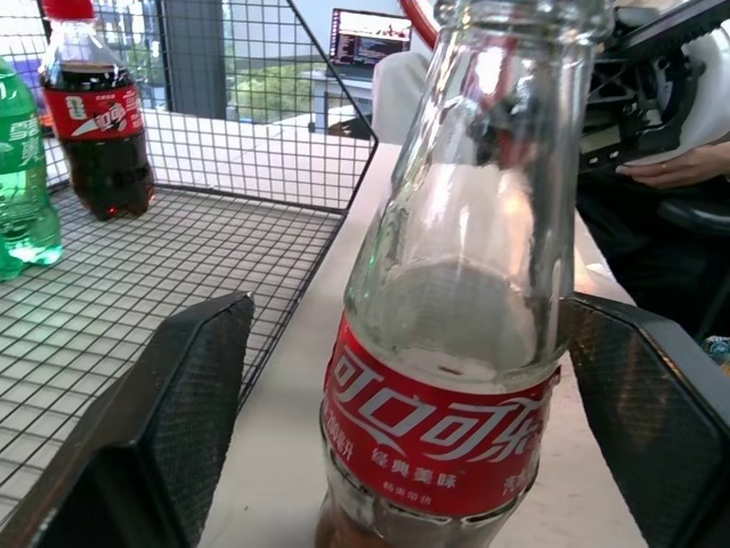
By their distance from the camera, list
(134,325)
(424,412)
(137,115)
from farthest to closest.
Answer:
(137,115)
(134,325)
(424,412)

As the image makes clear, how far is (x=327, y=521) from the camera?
5.72 inches

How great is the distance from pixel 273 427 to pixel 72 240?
243mm

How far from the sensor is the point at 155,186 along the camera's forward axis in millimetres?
438

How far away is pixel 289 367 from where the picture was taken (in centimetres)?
23.0

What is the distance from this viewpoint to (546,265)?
0.288 feet

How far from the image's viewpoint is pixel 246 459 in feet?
0.602

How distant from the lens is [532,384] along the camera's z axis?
9.1 cm

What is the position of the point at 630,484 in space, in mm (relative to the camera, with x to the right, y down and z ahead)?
(43, 34, 72)

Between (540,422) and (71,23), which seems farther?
(71,23)

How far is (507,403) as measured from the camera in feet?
0.301

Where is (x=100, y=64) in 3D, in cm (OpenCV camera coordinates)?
(-18.6, -14.8, 31.3)

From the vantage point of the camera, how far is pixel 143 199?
37.6 cm

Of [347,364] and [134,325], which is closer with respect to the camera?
[347,364]

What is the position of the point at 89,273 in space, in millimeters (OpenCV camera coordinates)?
(-184, -1, 297)

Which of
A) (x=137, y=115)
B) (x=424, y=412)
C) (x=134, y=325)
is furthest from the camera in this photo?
(x=137, y=115)

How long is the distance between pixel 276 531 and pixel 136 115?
319 millimetres

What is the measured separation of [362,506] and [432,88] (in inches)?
3.90

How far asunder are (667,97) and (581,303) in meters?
0.149

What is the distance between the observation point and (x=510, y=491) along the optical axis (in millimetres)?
102

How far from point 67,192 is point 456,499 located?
0.439 meters

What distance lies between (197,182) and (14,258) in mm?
192

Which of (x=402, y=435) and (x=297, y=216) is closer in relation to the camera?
(x=402, y=435)
